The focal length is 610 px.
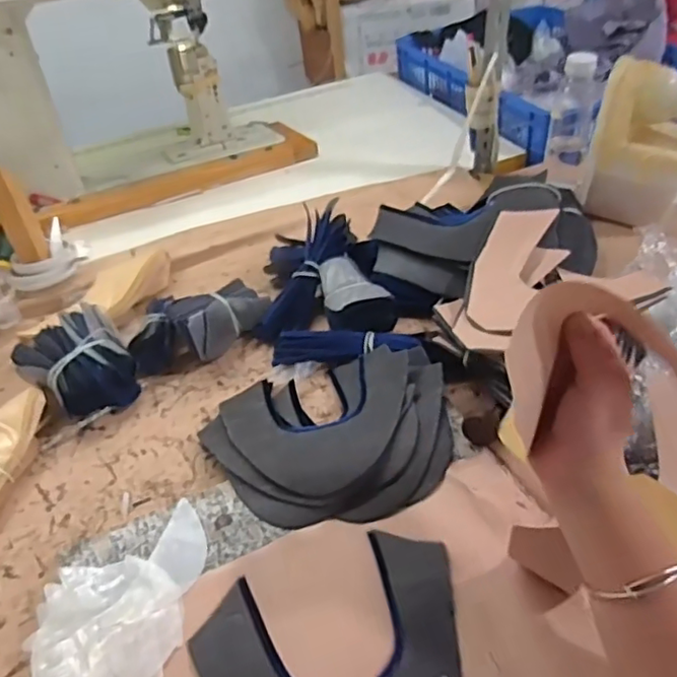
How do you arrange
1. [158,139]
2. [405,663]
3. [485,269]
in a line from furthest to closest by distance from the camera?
[158,139] > [485,269] > [405,663]

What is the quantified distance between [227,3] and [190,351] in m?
1.900

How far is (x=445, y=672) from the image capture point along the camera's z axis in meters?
0.438

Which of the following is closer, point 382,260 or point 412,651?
point 412,651

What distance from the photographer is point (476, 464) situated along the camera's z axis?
570mm

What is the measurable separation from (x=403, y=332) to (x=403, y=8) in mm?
1791

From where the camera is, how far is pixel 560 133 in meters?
0.924

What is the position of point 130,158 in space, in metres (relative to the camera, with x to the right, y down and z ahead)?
(-0.388, -0.335, 1.130)

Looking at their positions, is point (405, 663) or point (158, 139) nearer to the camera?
point (405, 663)

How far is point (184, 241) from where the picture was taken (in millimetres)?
915

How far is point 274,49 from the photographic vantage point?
2293 mm

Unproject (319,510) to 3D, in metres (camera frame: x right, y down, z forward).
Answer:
(-0.017, 0.152, 0.543)

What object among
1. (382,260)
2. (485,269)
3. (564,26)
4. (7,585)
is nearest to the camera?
(7,585)

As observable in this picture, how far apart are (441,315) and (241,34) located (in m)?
1.967

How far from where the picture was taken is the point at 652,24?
1.172 m

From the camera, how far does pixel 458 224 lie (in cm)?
76.4

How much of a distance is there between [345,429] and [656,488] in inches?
10.48

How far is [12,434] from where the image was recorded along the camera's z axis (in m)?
0.618

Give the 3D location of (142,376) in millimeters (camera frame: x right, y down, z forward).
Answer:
(-231, 44, 716)

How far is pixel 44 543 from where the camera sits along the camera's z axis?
56.6 centimetres

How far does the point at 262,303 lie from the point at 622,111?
522 mm

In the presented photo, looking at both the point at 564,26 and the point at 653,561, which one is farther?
the point at 564,26

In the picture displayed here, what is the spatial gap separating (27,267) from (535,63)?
1152 millimetres
